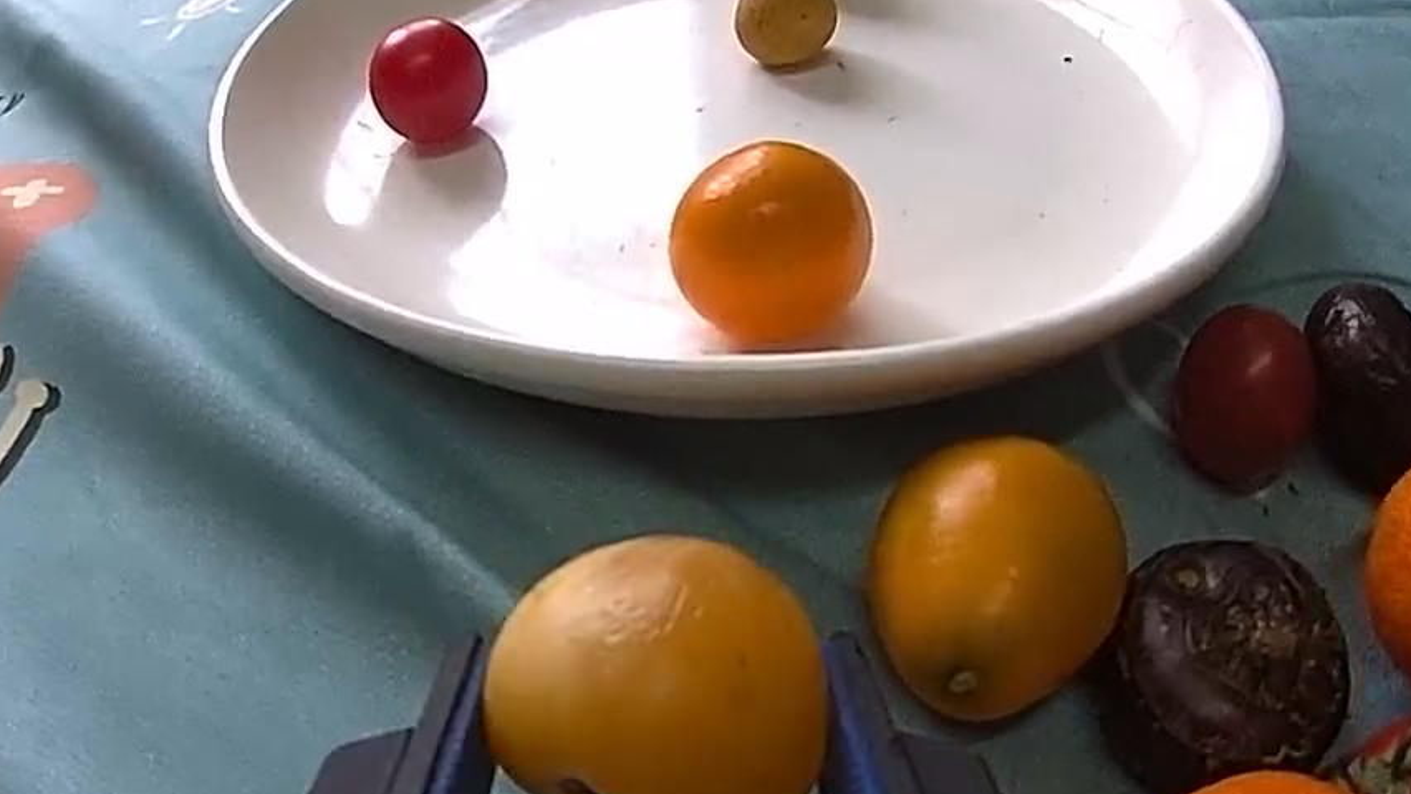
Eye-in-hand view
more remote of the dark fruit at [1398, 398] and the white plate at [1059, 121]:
the white plate
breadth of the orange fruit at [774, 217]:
4 cm
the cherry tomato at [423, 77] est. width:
3 cm
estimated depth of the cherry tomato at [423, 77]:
23 cm
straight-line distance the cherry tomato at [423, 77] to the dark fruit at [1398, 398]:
22 cm
